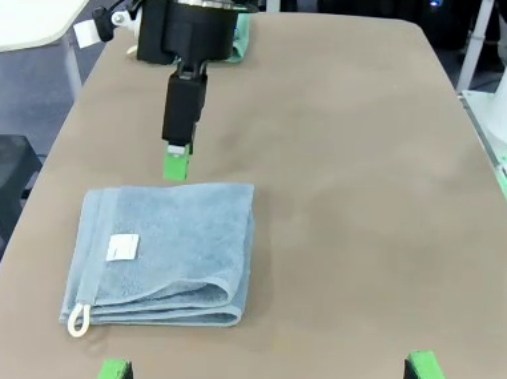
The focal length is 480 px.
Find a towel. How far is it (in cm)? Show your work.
Position in the image: (185, 277)
Opposite edges: (71, 262), (251, 256)
Size in pixels = sqrt((251 - 71)**2 + (262 - 256)**2) = 180 px
Actual size ~ 18.9 cm
Depth = focal length * actual size / size in pixels = 480 * 18.9 / 180 = 50.4 cm
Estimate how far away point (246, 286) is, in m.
0.469
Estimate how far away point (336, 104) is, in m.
0.681
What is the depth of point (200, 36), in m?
0.411
